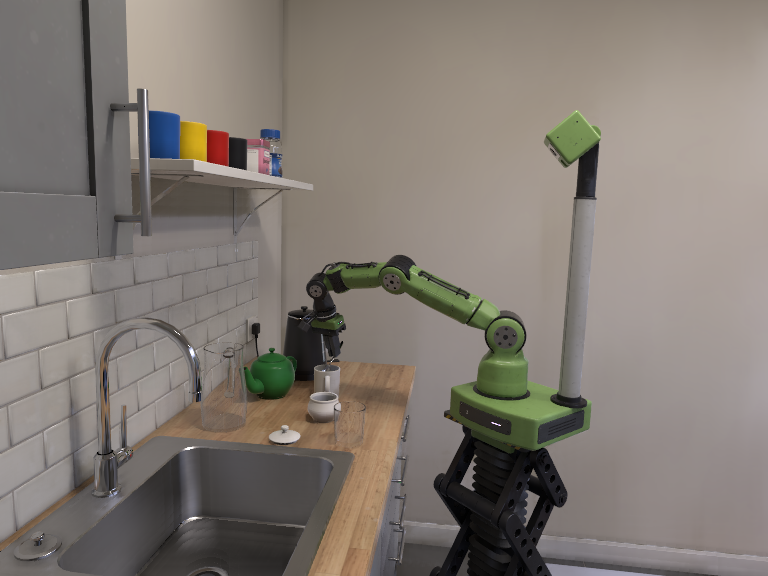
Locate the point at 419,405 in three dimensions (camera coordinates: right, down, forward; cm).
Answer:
(15.6, 51.6, 238.7)

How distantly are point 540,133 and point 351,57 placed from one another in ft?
2.713

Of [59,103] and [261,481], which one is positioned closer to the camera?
[59,103]

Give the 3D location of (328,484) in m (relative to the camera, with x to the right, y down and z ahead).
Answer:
(-0.117, 0.413, 1.143)

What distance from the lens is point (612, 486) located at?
91.73 inches

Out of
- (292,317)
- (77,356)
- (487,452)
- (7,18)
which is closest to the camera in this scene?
(7,18)

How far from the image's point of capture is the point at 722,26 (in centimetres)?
204.3

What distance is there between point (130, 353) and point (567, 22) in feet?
6.392

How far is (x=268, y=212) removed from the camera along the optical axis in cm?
218.0

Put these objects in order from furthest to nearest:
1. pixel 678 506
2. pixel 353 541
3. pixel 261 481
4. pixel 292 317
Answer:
pixel 678 506 → pixel 292 317 → pixel 261 481 → pixel 353 541

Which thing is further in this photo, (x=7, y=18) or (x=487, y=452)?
(x=487, y=452)

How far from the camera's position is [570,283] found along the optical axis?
133.2 centimetres

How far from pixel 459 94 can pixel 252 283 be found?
111.4 centimetres

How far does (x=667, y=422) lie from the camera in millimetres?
2265

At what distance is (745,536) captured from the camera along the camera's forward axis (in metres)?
2.289

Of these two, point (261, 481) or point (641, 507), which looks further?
point (641, 507)

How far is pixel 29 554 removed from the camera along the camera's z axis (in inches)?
34.44

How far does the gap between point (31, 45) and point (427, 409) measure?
6.839 ft

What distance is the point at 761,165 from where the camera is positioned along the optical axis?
6.859ft

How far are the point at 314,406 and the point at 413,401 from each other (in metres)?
0.995

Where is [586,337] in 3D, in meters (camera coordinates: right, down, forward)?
(0.841, 0.206, 2.259)

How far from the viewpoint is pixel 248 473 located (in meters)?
1.294

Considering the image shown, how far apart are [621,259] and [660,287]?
193 mm
